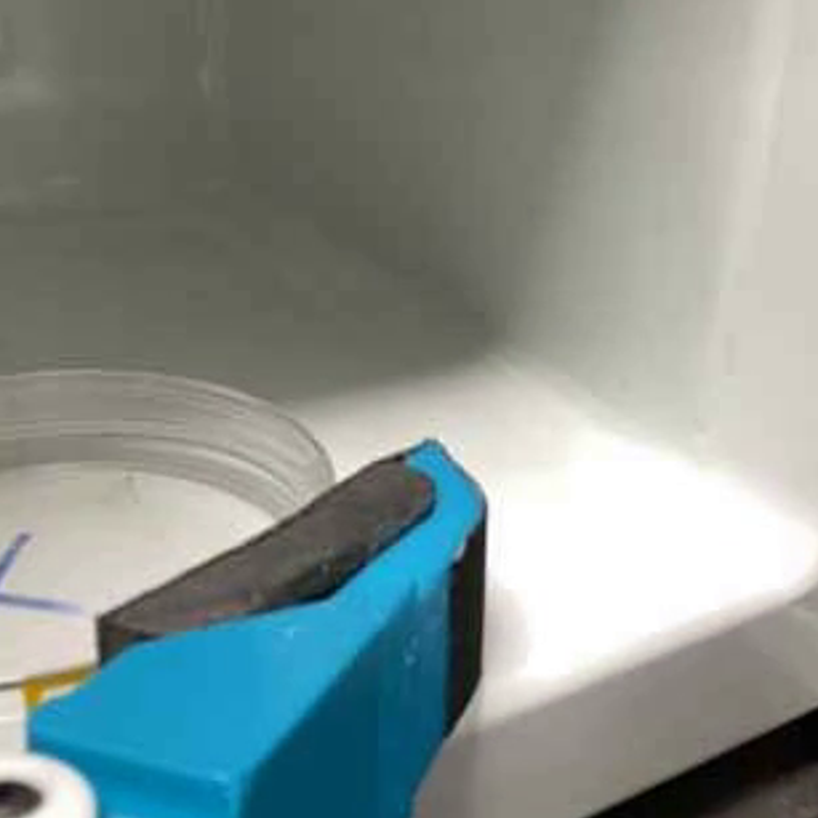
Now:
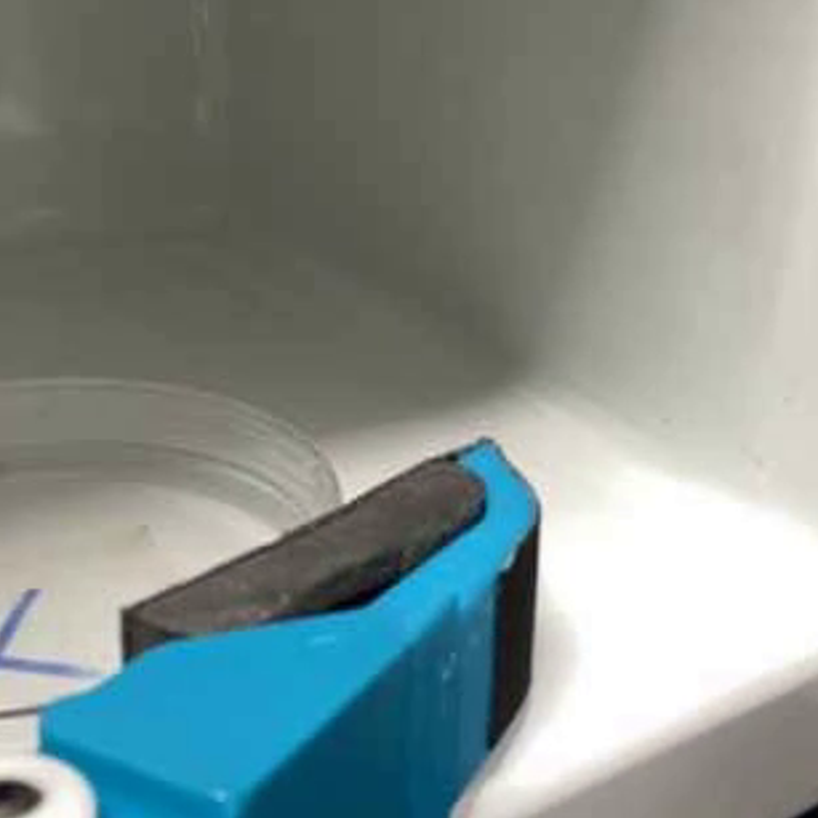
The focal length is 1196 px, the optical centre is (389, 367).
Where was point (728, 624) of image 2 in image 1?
[662, 575]
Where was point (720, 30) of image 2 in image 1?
[669, 22]
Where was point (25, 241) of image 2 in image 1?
[35, 209]
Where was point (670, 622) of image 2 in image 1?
[608, 571]
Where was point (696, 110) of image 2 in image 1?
[648, 96]
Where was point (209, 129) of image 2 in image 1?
[212, 103]
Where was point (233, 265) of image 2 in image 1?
[231, 234]
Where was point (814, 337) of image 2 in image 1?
[750, 310]
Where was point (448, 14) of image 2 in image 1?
out of view
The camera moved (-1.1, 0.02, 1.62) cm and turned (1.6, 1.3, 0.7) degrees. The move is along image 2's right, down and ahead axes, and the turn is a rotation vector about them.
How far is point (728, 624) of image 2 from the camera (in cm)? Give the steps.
Same point in image 1: (662, 575)
Lens distortion: small
Corrected for the turn = (662, 575) rotated by (-1.6, -1.3, -0.7) degrees = (638, 605)
Parallax in x = 638 - 728 = -90 px
Pixels from centre = 638 - 389 = 249 px
Depth = (focal length * move right - pixels from centre * move ahead) / parallax = (1196 * (-1.1) - 249 * 1.62) / (-90) = (-1315.6 - 403.38) / (-90) = -1718.98 / (-90) = 19.1 cm
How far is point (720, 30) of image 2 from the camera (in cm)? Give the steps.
Same point in image 1: (669, 22)
Lens distortion: small
Corrected for the turn = (669, 22) rotated by (-1.6, -1.3, -0.7) degrees = (635, 56)
Parallax in x = 635 - 720 = -85 px
Pixels from centre = 635 - 389 = 246 px
Depth = (focal length * move right - pixels from centre * move ahead) / parallax = (1196 * (-1.1) - 246 * 1.62) / (-85) = (-1315.6 - 398.52) / (-85) = -1714.12 / (-85) = 20.2 cm
